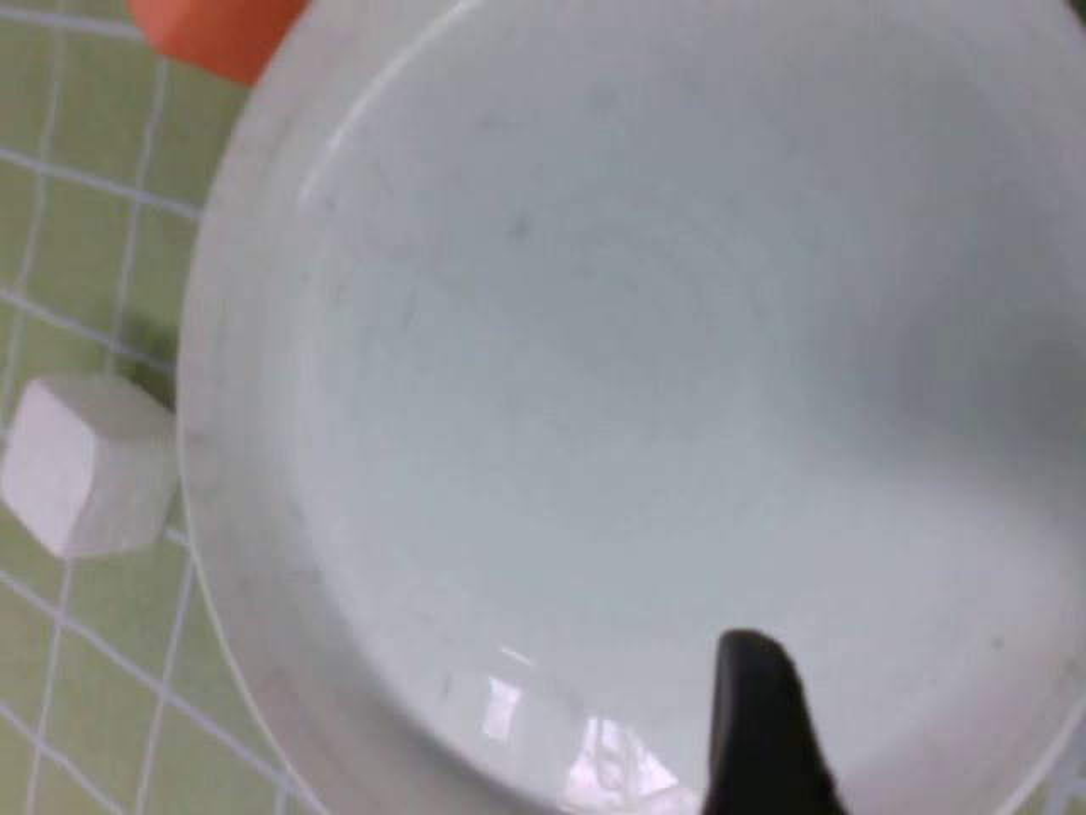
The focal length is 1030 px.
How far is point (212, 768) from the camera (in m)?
0.253
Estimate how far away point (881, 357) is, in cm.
16.6
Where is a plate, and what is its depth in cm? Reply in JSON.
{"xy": [628, 330], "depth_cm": 18.6}
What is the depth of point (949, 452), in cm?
16.1
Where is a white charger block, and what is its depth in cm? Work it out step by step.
Pixel: (89, 471)
Endpoints: (89, 374), (89, 556)
Apparent span = 556 - 374 = 182 px
True span: about 4.4 cm
Depth = focal length * true span / apparent span = 1030 * 4.4 / 182 = 24.9 cm
